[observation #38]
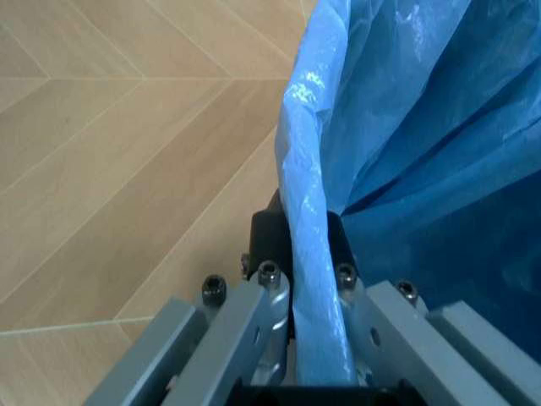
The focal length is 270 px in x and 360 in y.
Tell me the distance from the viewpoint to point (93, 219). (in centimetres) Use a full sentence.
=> Measured from the camera, point (93, 219) is 46.9 cm away.
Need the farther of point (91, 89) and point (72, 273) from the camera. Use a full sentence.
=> As for point (91, 89) and point (72, 273), the farther away is point (91, 89).
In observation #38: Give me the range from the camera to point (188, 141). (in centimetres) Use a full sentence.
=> From the lens, point (188, 141) is about 55.6 cm away.
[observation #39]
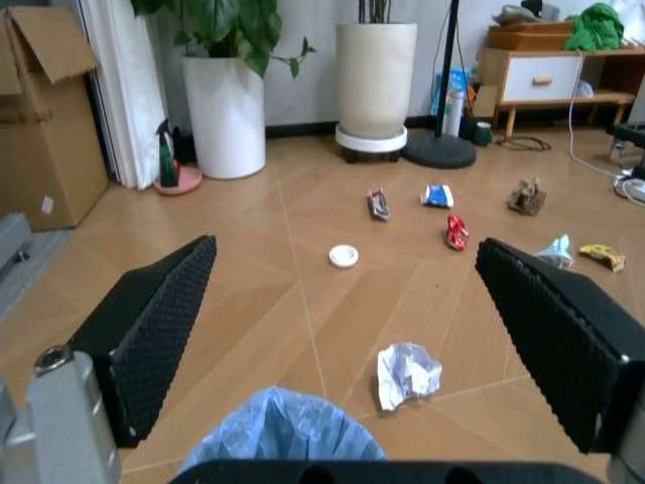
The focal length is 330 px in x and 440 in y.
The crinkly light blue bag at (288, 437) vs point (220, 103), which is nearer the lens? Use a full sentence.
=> In the comparison between the crinkly light blue bag at (288, 437) and point (220, 103), the closer to the camera is the crinkly light blue bag at (288, 437).
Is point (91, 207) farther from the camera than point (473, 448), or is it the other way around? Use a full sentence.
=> As for point (91, 207) and point (473, 448), the farther away is point (91, 207).
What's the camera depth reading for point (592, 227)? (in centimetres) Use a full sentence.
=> By my estimate, point (592, 227) is 123.3 cm from the camera.
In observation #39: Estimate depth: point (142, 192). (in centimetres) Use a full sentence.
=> From where the picture was taken, point (142, 192) is about 144.5 cm away.
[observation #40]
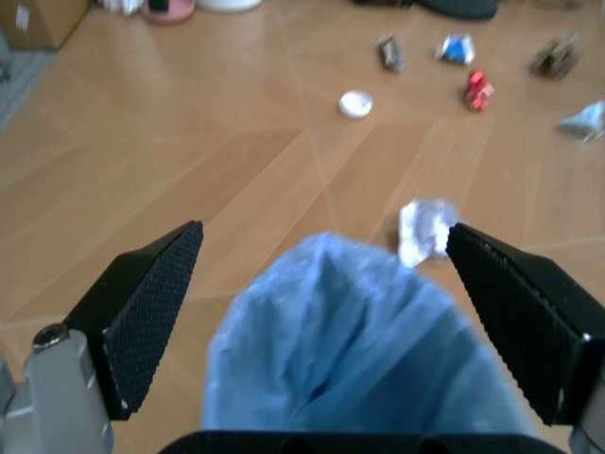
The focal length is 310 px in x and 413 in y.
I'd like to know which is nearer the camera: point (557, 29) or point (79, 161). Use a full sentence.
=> Between point (557, 29) and point (79, 161), the one closer to the camera is point (79, 161).
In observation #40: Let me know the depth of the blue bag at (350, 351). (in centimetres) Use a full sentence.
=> The estimated depth of the blue bag at (350, 351) from the camera is 31.4 cm.
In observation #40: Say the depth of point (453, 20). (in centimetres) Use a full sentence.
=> Point (453, 20) sits 138.3 cm from the camera.
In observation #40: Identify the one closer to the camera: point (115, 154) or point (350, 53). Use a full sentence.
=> From the camera's viewpoint, the closer of point (115, 154) and point (350, 53) is point (115, 154).
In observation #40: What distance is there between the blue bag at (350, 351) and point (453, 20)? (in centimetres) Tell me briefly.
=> Straight-line distance, the blue bag at (350, 351) to point (453, 20): 149.3 cm.
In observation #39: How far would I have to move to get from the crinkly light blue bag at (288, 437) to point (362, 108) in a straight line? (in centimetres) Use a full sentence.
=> The crinkly light blue bag at (288, 437) and point (362, 108) sit about 140.5 cm from each other.
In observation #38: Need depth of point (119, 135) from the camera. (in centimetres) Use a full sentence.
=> Relative to the camera, point (119, 135) sits at a depth of 54.3 cm.
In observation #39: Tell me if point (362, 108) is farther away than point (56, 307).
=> Yep.
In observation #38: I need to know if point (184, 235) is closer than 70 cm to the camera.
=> Yep.
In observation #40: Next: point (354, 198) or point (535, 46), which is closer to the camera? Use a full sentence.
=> Depth-wise, of point (354, 198) and point (535, 46), the nearer is point (354, 198).
